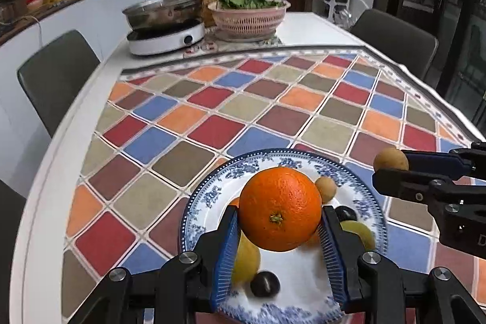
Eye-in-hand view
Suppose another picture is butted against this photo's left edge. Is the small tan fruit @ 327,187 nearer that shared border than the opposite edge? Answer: no
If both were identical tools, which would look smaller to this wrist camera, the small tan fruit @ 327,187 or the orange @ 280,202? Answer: the small tan fruit
